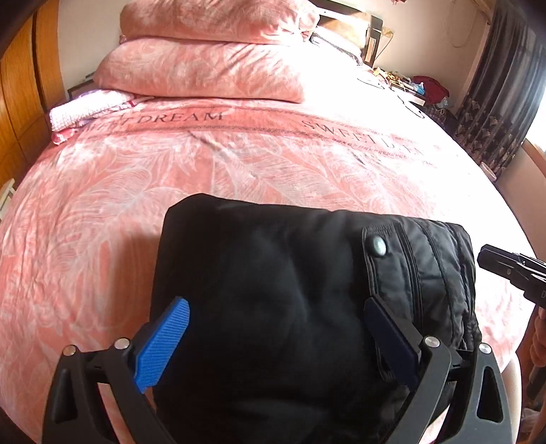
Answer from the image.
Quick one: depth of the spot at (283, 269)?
0.138 meters
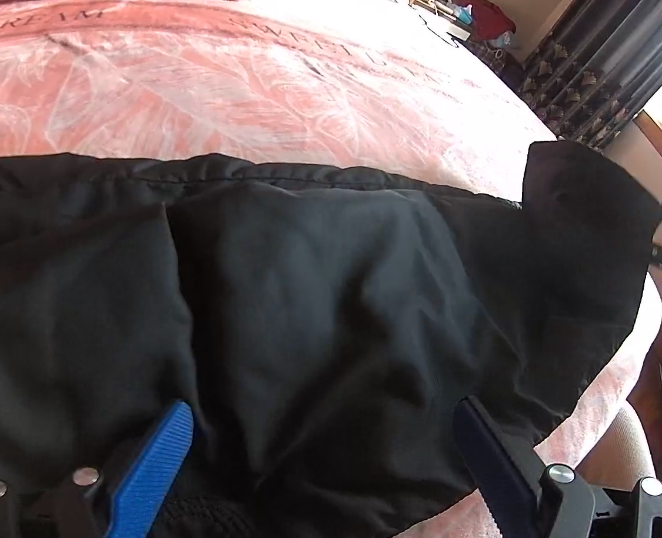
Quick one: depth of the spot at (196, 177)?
0.197 meters
